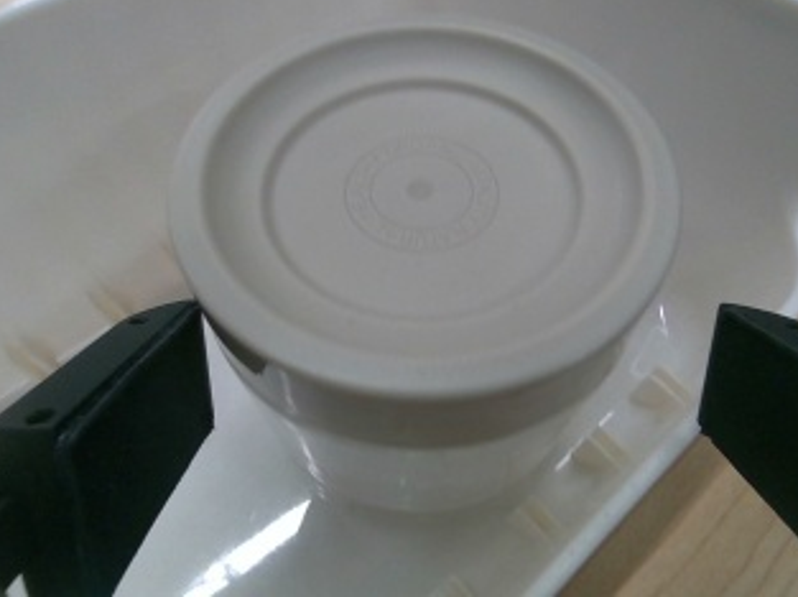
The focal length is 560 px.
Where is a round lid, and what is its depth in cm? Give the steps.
Pixel: (424, 195)
Endpoints: (172, 209), (676, 209)
Size in the image = 676 - 172 = 504 px
Physical size ≈ 7.3 cm
Distance from the camera = focal length · physical size / size in the image = 560 · 7.3 / 504 = 8.1 cm
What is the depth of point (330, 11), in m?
0.16
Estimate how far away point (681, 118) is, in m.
0.14
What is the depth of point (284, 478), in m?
0.15
